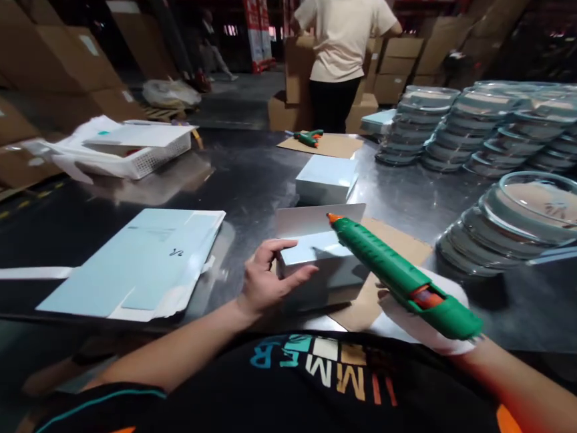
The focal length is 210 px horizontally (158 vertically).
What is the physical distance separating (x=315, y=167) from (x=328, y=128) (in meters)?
1.67

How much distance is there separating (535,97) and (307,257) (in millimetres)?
915

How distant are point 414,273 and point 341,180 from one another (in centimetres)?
41.5

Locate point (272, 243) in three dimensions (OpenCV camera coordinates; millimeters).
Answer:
(-19, 46, 275)

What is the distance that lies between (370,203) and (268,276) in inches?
19.55

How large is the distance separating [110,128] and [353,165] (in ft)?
3.04

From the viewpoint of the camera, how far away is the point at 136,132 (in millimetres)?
841

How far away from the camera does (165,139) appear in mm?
819

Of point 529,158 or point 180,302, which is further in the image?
point 529,158

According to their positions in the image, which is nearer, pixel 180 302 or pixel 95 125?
pixel 180 302

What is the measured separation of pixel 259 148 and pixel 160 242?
68.9 cm

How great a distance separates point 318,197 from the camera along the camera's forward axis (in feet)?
1.87

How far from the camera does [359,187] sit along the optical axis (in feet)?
2.34

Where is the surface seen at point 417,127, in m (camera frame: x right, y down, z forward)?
(0.439, -0.405, 0.689)

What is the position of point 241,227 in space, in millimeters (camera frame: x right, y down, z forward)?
(-134, 42, 628)

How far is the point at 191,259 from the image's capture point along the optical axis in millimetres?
439

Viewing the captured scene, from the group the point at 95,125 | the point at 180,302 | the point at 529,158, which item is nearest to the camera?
the point at 180,302

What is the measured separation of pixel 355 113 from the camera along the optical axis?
6.064 ft

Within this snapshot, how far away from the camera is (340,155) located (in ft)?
2.95

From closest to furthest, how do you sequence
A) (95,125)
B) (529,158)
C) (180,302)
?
(180,302) < (529,158) < (95,125)

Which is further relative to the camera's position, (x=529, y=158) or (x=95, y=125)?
(x=95, y=125)

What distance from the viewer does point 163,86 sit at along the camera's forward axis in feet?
10.19

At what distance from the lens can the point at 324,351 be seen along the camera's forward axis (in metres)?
0.24
